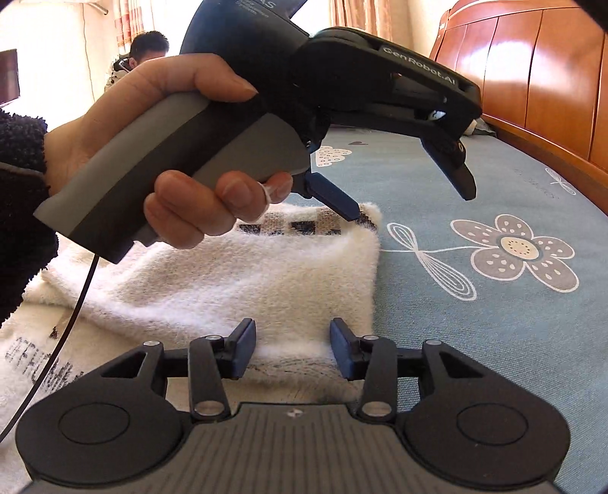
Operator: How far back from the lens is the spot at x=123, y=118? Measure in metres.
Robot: The depth is 0.10 m.
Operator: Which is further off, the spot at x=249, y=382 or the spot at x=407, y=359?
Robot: It's the spot at x=249, y=382.
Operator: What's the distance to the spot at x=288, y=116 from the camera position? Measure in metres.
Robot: The spot at x=288, y=116 sits about 0.12 m away.
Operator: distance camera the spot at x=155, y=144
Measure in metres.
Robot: The spot at x=155, y=144 sits about 0.10 m away.
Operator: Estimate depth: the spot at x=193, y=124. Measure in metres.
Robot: It's roughly 0.11 m from the lens.
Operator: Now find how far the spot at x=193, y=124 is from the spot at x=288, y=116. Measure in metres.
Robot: About 0.04 m.
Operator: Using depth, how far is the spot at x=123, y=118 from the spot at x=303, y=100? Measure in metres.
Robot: About 0.08 m, straight-line.
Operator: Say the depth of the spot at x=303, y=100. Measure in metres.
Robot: Approximately 0.11 m.
